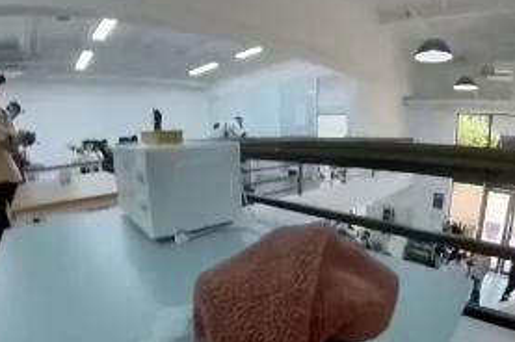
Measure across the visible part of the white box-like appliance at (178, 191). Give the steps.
Real size ≈ 23.6 cm
Edges: (177, 145), (180, 230)
Size in pixels = √((180 − 177)² + (230 − 145)²) = 85 px
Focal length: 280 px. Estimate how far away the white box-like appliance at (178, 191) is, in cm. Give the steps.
Depth = focal length × real size / size in pixels = 280 × 23.6 / 85 = 77.7 cm
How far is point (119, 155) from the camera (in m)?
0.91
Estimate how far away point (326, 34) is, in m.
3.96
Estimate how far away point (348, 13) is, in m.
4.14
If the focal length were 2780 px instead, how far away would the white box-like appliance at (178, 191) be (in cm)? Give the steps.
Depth = focal length × real size / size in pixels = 2780 × 23.6 / 85 = 771.9 cm
